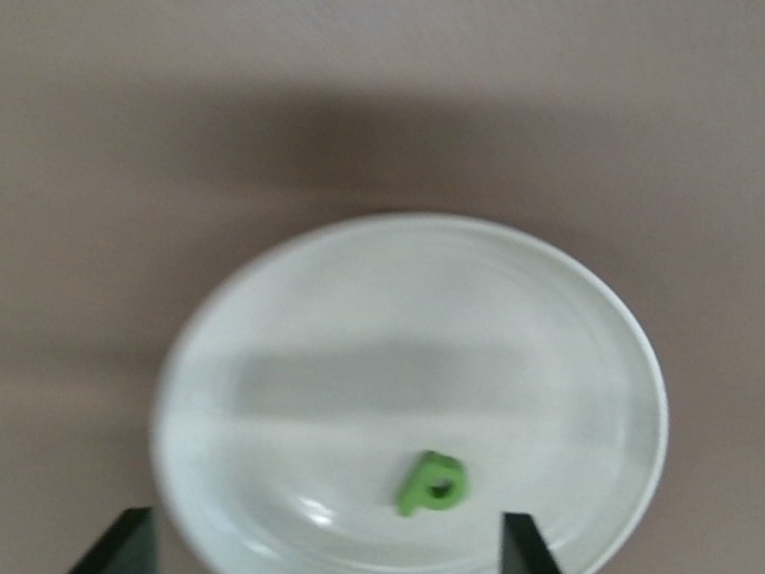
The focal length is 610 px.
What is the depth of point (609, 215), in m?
0.227
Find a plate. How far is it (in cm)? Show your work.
Location: (382, 341)
Edge pixels: (155, 427), (666, 427)
Size in pixels = 666 - 155 = 511 px
True size: about 19.5 cm
Distance from the camera = focal length * true size / size in pixels = 610 * 19.5 / 511 = 23.3 cm
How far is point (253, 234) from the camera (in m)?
0.229
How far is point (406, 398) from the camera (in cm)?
25.1
